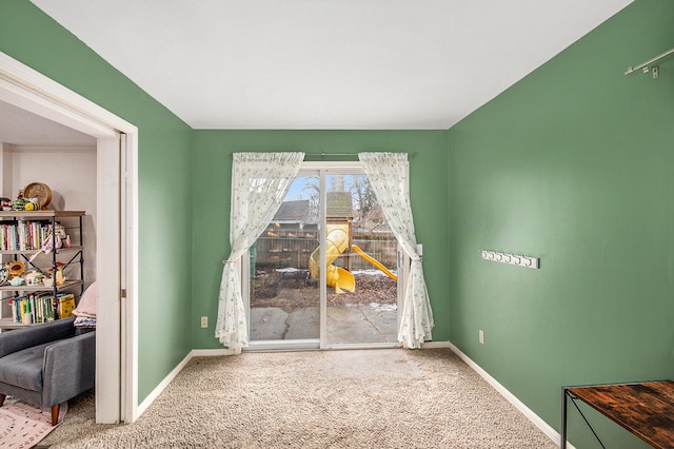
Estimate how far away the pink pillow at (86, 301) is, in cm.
313.3
